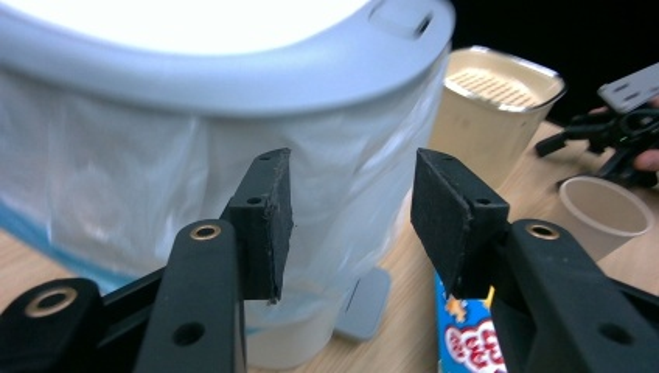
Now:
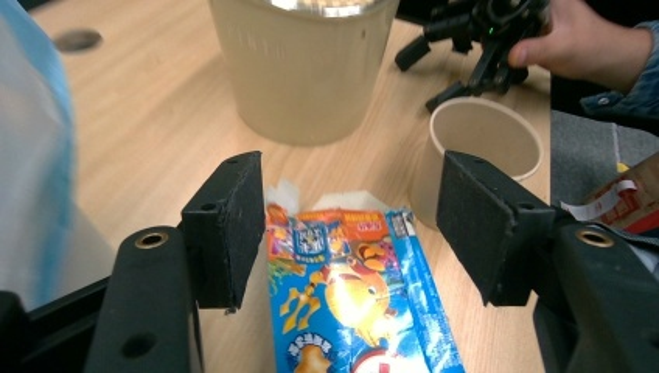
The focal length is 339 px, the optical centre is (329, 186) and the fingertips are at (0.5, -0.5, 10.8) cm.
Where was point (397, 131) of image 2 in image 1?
[528, 198]
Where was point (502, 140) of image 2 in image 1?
[619, 214]
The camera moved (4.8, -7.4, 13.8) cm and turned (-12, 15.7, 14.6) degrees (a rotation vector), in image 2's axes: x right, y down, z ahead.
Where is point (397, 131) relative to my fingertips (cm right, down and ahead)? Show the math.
In image 1: (528, 198)
Lens distortion: small
Without the rotation = (528, 198) rotated by (12, -15.7, -14.6) degrees = (411, 94)
Shift in y = 94 - 131 = -37 px
Pixels from centre = 94 - 186 = -92 px
Depth = (focal length * move down - pixels from centre * move ahead) / shift = (339 * (-7.4) - (-92) * 13.8) / (-37) = (-2508.6 - (-1269.6)) / (-37) = -1239 / (-37) = 33.5 cm
Right of the camera = (x - centre x) * depth / focal length = (397 - 329) * 33.5 / 339 = 6.7 cm
Down from the camera = (y - centre y) * depth / focal length = (131 - 186) * 33.5 / 339 = -5.4 cm
From the fingertips = (right, down, depth) - fingertips = (6.7, -5.4, 33.5) - (0.5, -0.5, 10.8) = (6.2, -4.9, 22.7) cm
If I closed now, would that point be between the fingertips? no
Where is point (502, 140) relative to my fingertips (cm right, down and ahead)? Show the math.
In image 1: (619, 214)
Lens distortion: small
Without the rotation = (619, 214) rotated by (12, -15.7, -14.6) degrees = (481, 91)
Shift in y = 91 - 140 = -49 px
Pixels from centre = 91 - 186 = -95 px
Depth = (focal length * move down - pixels from centre * move ahead) / shift = (339 * (-7.4) - (-95) * 13.8) / (-49) = (-2508.6 - (-1311)) / (-49) = -1197.6 / (-49) = 24.4 cm
Right of the camera = (x - centre x) * depth / focal length = (502 - 329) * 24.4 / 339 = 12.5 cm
Down from the camera = (y - centre y) * depth / focal length = (140 - 186) * 24.4 / 339 = -3.3 cm
From the fingertips = (right, down, depth) - fingertips = (12.5, -3.3, 24.4) - (0.5, -0.5, 10.8) = (12.0, -2.8, 13.6) cm
If I closed now, would that point be between the fingertips? no
